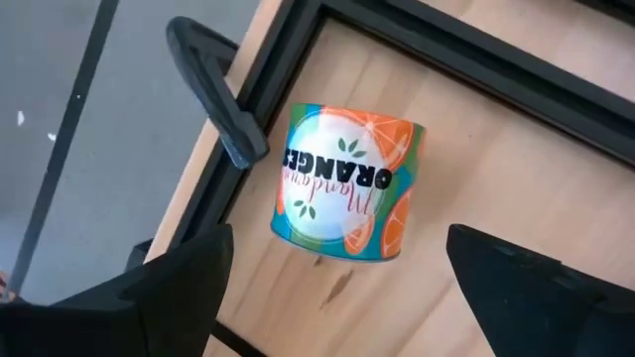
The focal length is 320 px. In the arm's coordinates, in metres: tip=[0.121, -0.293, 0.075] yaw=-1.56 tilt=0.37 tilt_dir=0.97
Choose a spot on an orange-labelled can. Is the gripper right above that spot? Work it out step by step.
Orange-labelled can: pixel (346, 185)
Spot straight below the gripper: (358, 218)
Gap right in the image ~ -0.005 m
Gap up in the image ~ 0.013 m
Image right, in the arm's axes = (cos(yaw), sin(yaw)) = (cos(-1.56), sin(-1.56)) = (0.011, -1.000)
Image up, in the arm's axes = (-sin(yaw), cos(yaw)) = (1.000, 0.011)
Move = gap right * image right + gap up * image up = -0.005 * (0.011, -1.000) + 0.013 * (1.000, 0.011) = (0.013, 0.005) m
New position = tip + move = (0.121, -0.293) + (0.013, 0.005) = (0.134, -0.288) m
Length of the move = sqrt(0.013**2 + 0.005**2) = 0.014 m
Lined up (within 0.02 m)? 0.014 < 0.02, so yes
